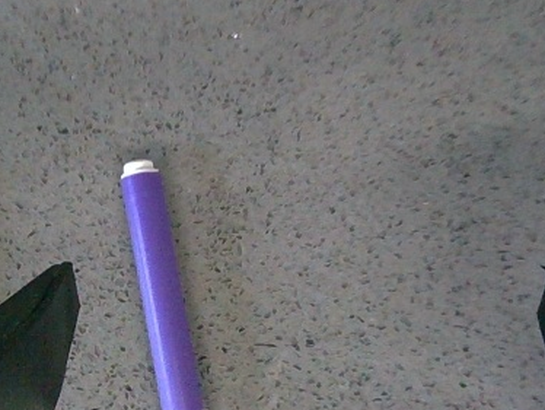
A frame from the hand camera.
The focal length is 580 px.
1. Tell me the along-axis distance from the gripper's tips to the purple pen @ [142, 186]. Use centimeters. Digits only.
11.2
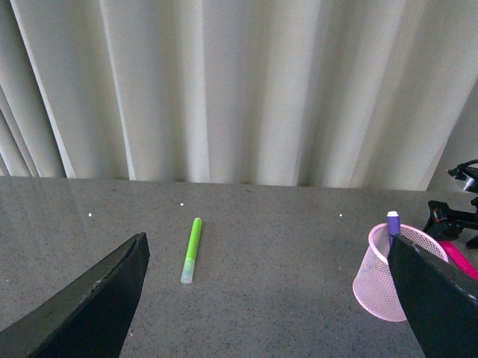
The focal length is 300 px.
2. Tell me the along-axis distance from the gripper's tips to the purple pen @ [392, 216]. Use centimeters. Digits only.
23.9
